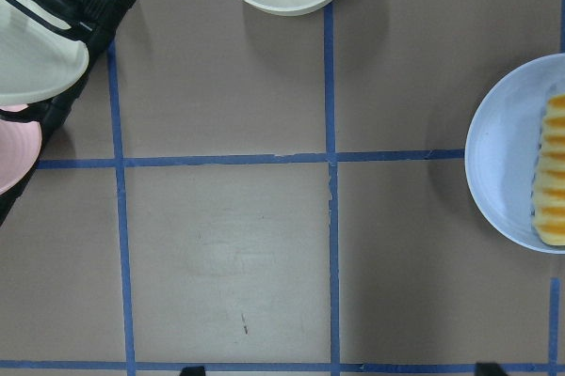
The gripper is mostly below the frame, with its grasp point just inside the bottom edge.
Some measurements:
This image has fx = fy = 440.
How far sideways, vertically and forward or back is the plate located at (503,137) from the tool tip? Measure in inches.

Move the gripper 7.7 in to the right, 4.2 in up and 12.6 in forward.

